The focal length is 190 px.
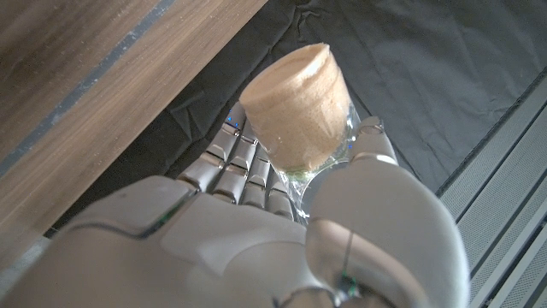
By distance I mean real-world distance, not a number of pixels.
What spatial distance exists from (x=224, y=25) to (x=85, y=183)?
16.63 inches

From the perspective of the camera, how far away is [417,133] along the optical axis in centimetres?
65.2

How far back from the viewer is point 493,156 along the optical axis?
1145mm

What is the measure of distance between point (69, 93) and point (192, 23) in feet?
0.576

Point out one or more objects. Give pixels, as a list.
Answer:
- sugar [294,108]

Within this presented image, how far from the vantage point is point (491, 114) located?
2.311 feet

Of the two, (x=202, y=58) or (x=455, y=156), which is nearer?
(x=202, y=58)

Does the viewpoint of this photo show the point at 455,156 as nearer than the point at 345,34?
No

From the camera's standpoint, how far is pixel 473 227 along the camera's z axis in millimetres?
1123

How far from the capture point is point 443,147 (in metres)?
0.686

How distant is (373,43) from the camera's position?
1.856 ft

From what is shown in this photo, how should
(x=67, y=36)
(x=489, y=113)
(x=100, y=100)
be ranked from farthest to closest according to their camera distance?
(x=489, y=113) > (x=100, y=100) > (x=67, y=36)

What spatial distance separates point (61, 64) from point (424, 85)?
830 millimetres

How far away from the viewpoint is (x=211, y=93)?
48.8 centimetres

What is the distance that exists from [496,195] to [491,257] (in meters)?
0.380

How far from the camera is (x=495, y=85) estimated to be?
686mm

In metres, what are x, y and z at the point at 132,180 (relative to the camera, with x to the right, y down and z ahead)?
(-0.363, 0.045, 0.479)

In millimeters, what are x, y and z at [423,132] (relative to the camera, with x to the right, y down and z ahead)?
(507, -91, 657)
